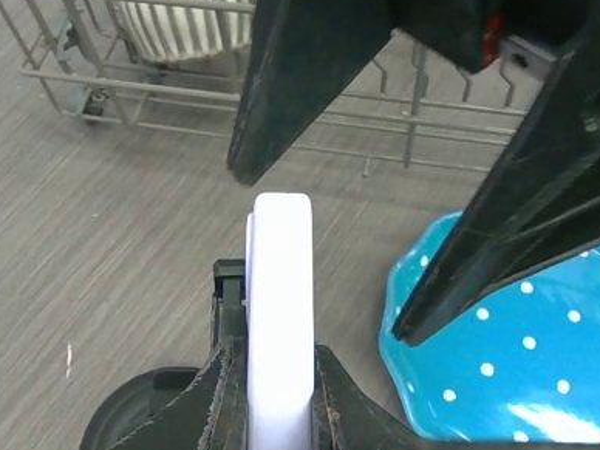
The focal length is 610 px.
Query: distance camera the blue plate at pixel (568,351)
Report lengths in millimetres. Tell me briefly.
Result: The distance from the camera to the blue plate at pixel (568,351) is 371 mm.
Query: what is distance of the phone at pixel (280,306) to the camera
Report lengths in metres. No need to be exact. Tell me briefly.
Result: The phone at pixel (280,306) is at a depth of 0.11 m.
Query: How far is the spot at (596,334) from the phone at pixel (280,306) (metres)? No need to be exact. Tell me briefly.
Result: The estimated distance from the phone at pixel (280,306) to the spot at (596,334) is 0.33 m.
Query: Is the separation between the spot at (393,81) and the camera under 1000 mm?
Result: yes
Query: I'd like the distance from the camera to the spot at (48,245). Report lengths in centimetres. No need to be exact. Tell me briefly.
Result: Along the camera's viewing axis, the spot at (48,245) is 44 cm out.
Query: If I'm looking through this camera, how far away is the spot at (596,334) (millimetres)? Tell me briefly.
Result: The z-distance from the camera to the spot at (596,334) is 375 mm.
